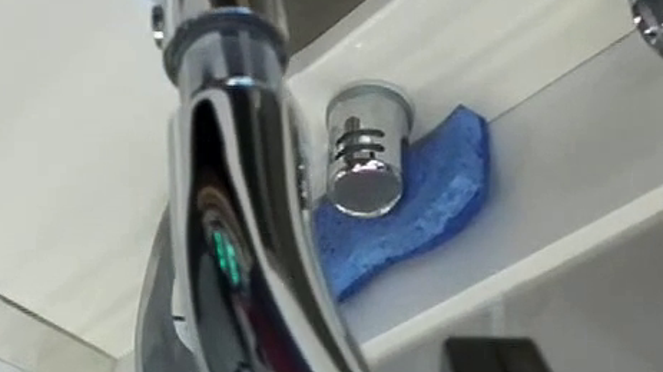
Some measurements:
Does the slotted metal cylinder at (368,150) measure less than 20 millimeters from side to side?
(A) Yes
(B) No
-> B
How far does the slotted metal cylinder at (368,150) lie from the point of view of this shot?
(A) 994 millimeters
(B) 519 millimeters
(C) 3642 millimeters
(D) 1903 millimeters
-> B
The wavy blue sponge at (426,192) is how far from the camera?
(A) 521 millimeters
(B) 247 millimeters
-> A
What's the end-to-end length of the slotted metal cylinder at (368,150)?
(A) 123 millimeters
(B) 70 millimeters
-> B
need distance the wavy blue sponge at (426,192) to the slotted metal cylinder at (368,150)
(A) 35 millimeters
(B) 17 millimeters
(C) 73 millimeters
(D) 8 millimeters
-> A
